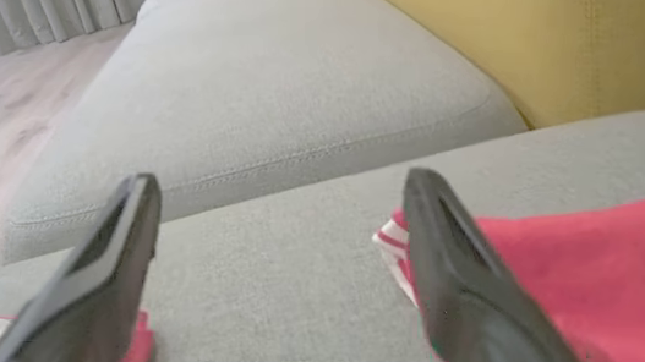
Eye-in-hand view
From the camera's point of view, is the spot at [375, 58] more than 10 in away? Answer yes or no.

yes

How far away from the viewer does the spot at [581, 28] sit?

It's roughly 55 cm from the lens.

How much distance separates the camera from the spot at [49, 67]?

Its depth is about 284 cm.

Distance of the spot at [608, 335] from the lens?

Close to 22 cm.

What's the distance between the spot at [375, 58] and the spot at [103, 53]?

It comes to 248 cm.

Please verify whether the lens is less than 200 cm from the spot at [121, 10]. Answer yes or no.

no

